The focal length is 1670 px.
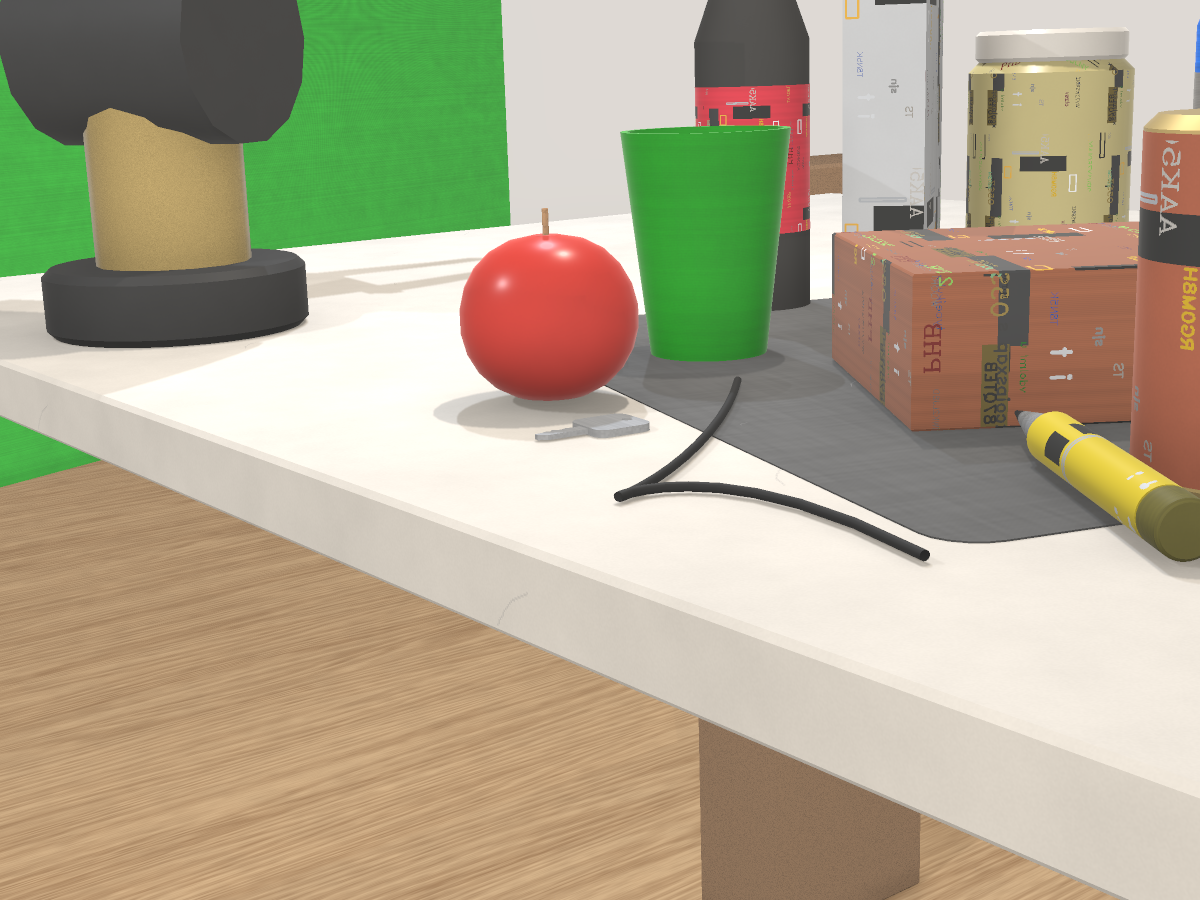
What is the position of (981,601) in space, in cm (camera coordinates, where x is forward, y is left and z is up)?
(40.4, -9.2, -3.7)

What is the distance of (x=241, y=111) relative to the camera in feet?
2.716

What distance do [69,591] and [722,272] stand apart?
3121 millimetres

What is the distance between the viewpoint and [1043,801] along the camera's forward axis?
32.9 cm

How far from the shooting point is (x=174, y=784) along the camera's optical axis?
258.8cm

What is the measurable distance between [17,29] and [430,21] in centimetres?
518.7

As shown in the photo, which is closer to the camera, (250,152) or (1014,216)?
(1014,216)

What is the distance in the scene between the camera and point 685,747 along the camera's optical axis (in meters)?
2.666

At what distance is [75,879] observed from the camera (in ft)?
7.518

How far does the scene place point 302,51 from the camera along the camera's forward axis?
87.2cm

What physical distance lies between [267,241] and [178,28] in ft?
15.072

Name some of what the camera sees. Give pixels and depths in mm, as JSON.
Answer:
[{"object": "marker", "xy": [1117, 482], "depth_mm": 455}, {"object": "jar", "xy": [1049, 127], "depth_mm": 799}]

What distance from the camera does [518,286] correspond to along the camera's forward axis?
2.045 feet

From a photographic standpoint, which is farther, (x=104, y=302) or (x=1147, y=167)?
(x=104, y=302)

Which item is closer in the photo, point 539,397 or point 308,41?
point 539,397

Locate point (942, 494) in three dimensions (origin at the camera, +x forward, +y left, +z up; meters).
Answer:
(0.501, -0.103, -0.013)

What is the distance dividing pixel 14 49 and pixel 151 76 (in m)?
0.081

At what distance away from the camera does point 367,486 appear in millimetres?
535
